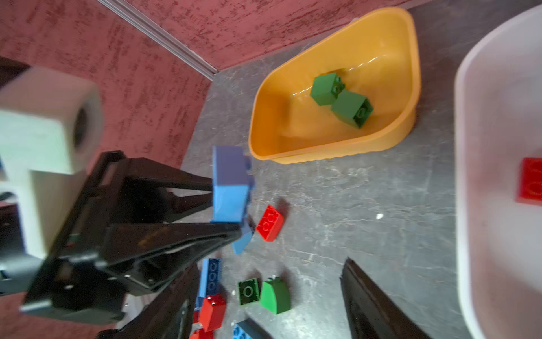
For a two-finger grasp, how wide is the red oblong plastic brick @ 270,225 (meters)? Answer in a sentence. The real width of the red oblong plastic brick @ 270,225 is roughly 0.038 m.
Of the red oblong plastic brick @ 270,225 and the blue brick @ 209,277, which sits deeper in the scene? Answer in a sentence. Between the red oblong plastic brick @ 270,225 and the blue brick @ 209,277, the one lying at greater depth is the blue brick.
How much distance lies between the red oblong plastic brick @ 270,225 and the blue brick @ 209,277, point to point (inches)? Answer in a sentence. The red oblong plastic brick @ 270,225 and the blue brick @ 209,277 are 6.9 in apart.
